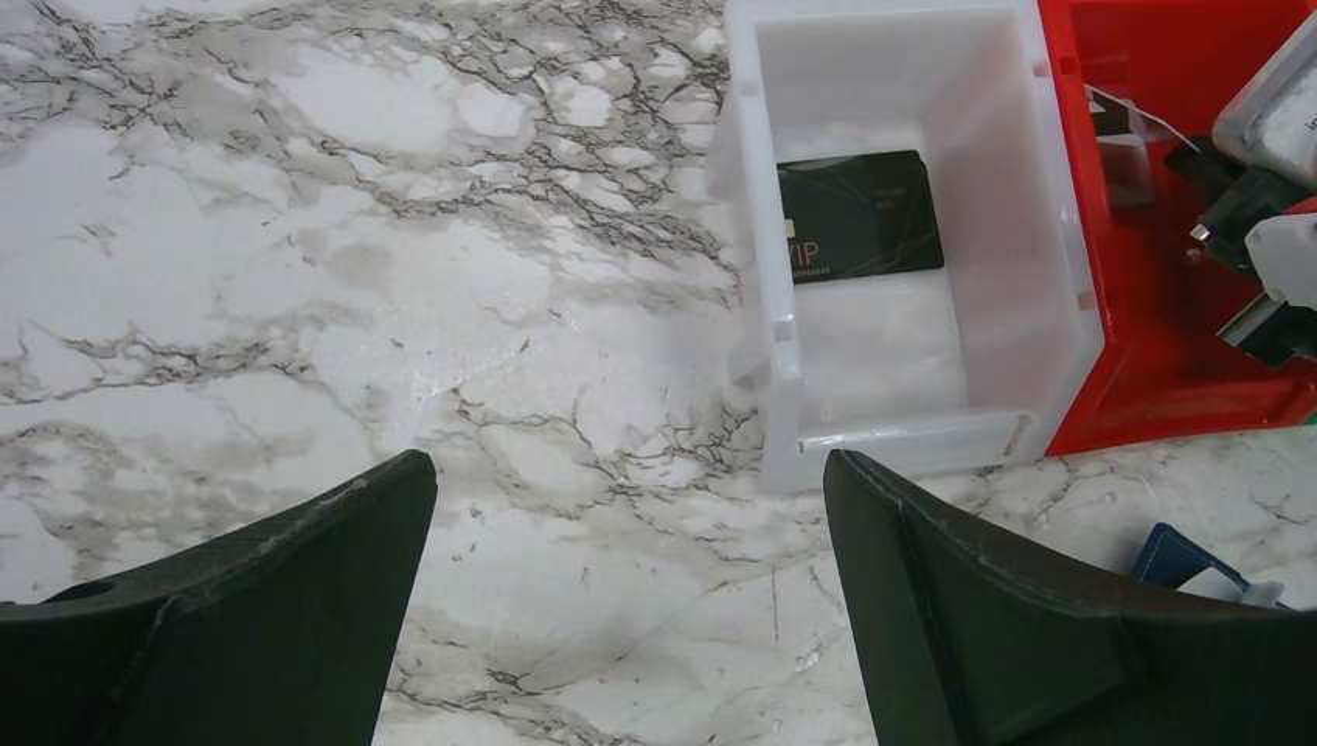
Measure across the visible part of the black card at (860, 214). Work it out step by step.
Actual size ≈ 5.8 cm
Opposite edges: (854, 157), (868, 276)
Size in the image = sqrt((868 - 854)^2 + (276 - 157)^2) = 120 px
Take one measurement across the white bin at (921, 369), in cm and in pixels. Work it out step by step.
Actual size ≈ 13.2 cm
Opposite edges: (739, 248), (1074, 205)
Size in the image = sqrt((1074 - 739)^2 + (248 - 205)^2) = 338 px
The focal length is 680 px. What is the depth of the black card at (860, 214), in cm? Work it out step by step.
Depth = focal length * actual size / size in the image = 680 * 5.8 / 120 = 32.9 cm
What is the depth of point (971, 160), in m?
0.283
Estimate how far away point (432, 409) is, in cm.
29.2
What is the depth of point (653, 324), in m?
0.304
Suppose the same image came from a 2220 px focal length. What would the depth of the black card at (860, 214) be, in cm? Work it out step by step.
Depth = focal length * actual size / size in the image = 2220 * 5.8 / 120 = 107.3 cm
